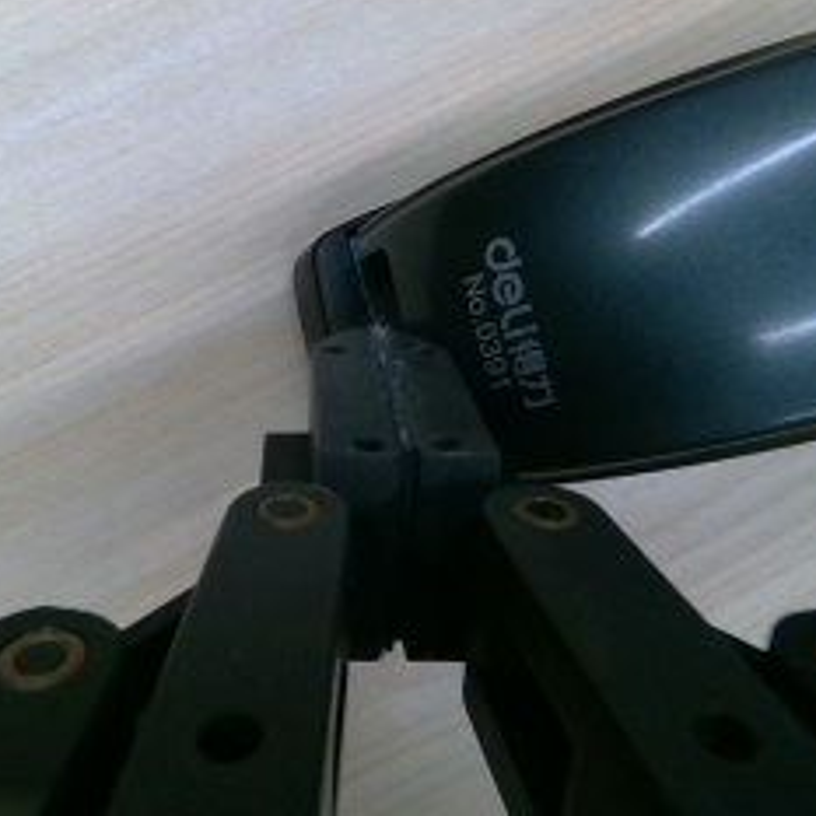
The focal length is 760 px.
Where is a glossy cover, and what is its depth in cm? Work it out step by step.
Pixel: (740, 267)
Opposite edges: (668, 89), (772, 442)
Size in pixels = √((772 - 668)² + (442 - 89)²) = 368 px
True size ≈ 4.0 cm
Depth = focal length · true size / size in pixels = 760 · 4.0 / 368 = 8.3 cm
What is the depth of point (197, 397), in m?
0.135
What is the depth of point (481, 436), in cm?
8.4
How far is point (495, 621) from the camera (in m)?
0.075
